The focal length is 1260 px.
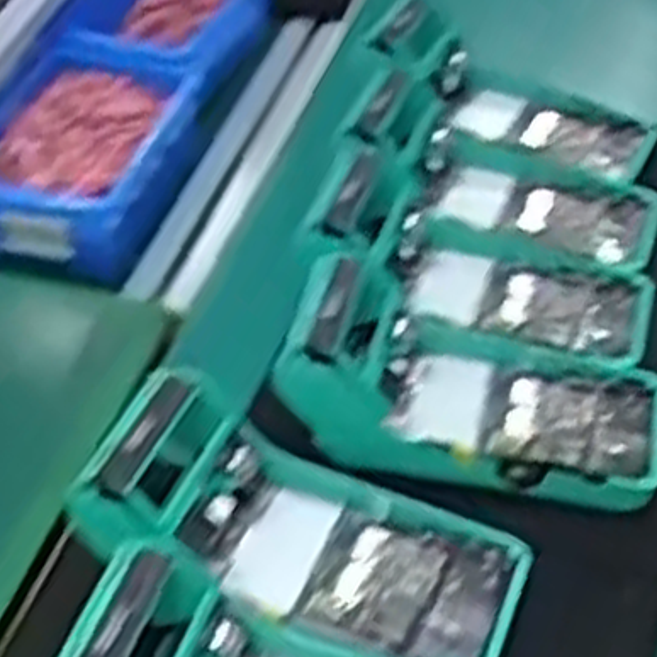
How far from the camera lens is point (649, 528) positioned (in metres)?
0.530

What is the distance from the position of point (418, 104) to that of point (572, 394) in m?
0.179

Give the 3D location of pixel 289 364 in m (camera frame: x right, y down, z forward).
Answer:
(-0.016, 0.015, 0.527)

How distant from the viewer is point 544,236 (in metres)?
0.665

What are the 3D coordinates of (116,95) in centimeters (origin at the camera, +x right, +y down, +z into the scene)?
(-12.1, -13.3, 73.0)

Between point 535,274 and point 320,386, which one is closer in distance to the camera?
point 320,386

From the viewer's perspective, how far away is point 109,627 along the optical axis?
0.418 metres

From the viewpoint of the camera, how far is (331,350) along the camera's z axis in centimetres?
52.4

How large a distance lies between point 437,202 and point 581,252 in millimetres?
83

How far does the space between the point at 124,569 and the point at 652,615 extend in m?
0.221

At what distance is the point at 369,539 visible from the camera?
515 mm

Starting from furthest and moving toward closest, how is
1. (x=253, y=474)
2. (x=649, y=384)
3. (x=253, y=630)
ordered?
(x=649, y=384), (x=253, y=474), (x=253, y=630)

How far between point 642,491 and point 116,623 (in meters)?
0.232

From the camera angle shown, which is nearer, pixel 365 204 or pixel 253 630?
pixel 253 630

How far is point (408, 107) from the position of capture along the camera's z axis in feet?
2.145

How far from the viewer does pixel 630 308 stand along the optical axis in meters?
0.621

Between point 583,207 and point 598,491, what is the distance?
202mm

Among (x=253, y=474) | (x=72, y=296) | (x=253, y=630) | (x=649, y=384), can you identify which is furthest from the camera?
(x=72, y=296)

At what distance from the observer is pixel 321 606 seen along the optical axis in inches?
19.23

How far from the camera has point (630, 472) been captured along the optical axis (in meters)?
0.541

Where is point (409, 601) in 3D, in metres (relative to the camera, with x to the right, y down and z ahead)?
(0.032, 0.109, 0.496)

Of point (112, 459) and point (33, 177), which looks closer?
point (112, 459)

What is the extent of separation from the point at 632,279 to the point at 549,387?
92 mm
